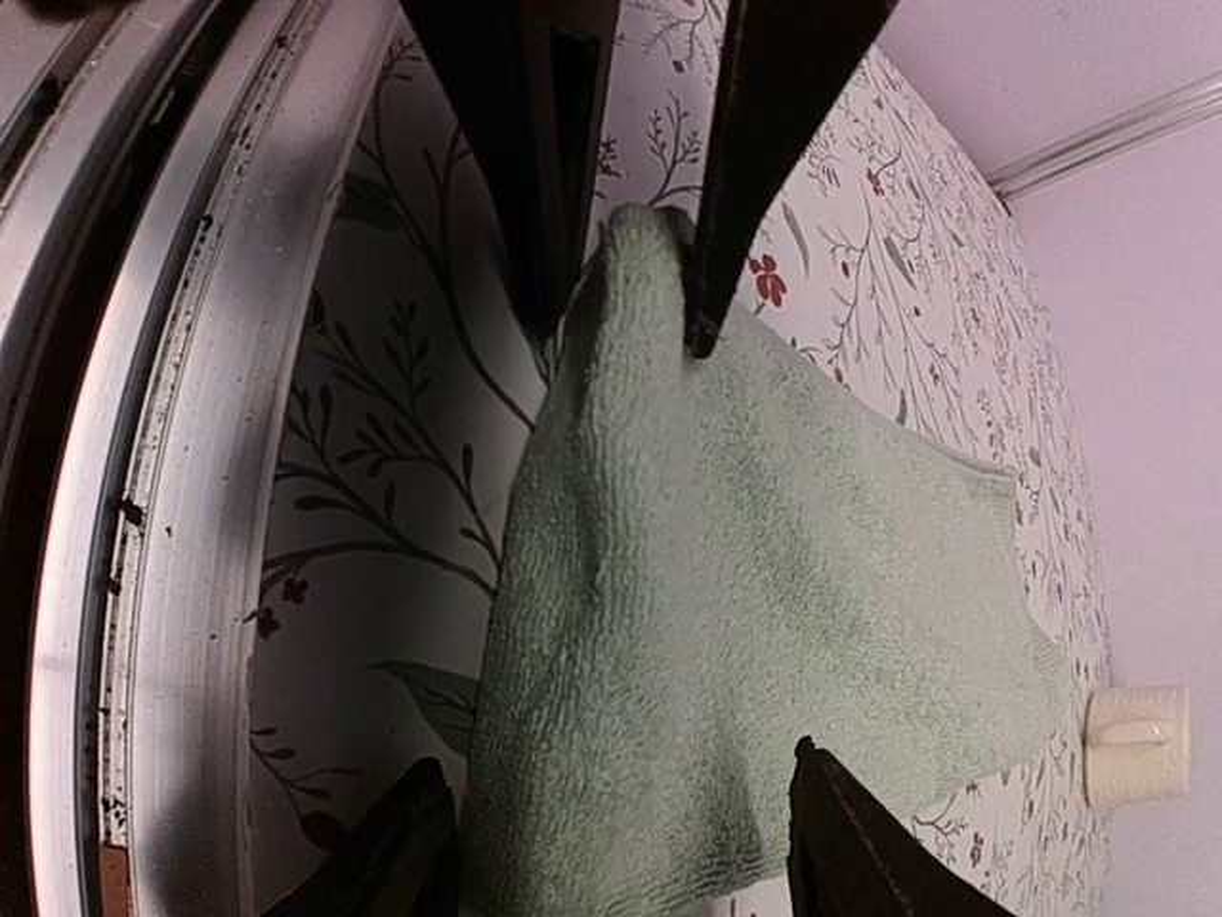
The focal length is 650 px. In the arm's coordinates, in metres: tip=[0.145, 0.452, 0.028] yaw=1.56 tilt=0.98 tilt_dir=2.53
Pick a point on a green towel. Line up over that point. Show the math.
Green towel: at (753, 568)
Going straight down, the gripper lands at: (622, 787)
Gap right in the picture ≈ 0.045 m
Gap up in the picture ≈ 0.039 m
Picture right, in the arm's axes = (cos(yaw), sin(yaw)) = (cos(1.56), sin(1.56)) = (0.011, 1.000)
Picture up, in the arm's axes = (-sin(yaw), cos(yaw)) = (-1.000, 0.011)
Move = gap right × picture right + gap up × picture up = 0.045 × (0.011, 1.000) + 0.039 × (-1.000, 0.011) = (-0.039, 0.045) m
Target = tip + move = (0.145, 0.452) + (-0.039, 0.045) = (0.106, 0.497) m
Distance to move = √((-0.039)² + 0.045²) = 0.060 m
Lined up before the move (within 0.02 m)? 0.060 ≥ 0.02, so no
